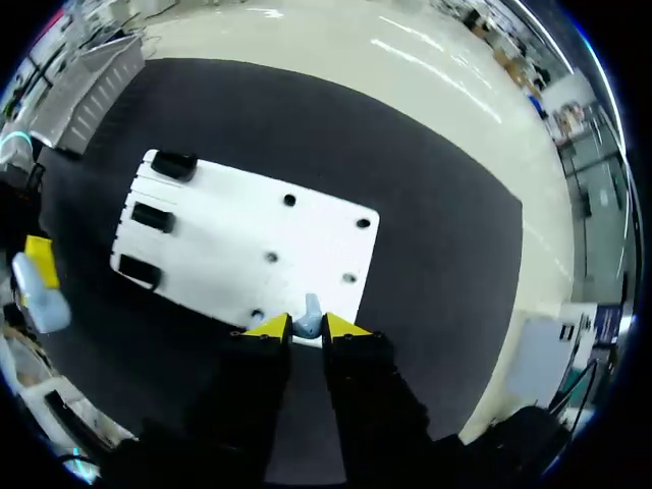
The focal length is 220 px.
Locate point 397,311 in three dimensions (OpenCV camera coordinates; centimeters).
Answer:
(10.0, 8.7, 23.4)

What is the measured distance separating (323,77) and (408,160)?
0.582 ft

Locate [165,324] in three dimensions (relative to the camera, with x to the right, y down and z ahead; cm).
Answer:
(-16.8, 9.7, 18.6)

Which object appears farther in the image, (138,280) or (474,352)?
(474,352)

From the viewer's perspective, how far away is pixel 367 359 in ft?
0.24

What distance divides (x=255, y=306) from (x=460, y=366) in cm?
33.6

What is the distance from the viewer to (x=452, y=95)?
0.30 metres

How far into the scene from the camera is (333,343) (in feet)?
0.27

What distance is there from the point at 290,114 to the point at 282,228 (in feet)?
0.48

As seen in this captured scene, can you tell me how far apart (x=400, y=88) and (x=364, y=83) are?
0.07m

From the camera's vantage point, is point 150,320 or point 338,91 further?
point 338,91

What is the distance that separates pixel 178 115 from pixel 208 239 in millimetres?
184

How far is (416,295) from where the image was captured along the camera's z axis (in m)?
0.24

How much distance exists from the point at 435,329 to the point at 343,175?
0.777ft

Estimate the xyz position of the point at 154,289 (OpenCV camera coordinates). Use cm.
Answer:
(-16.4, 5.3, 17.2)

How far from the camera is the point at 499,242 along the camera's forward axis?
0.941ft

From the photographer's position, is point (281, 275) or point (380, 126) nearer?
point (281, 275)

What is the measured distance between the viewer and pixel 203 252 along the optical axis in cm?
20.0

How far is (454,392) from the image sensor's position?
240mm

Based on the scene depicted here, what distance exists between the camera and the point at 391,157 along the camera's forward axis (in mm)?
256

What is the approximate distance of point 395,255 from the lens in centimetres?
24.0
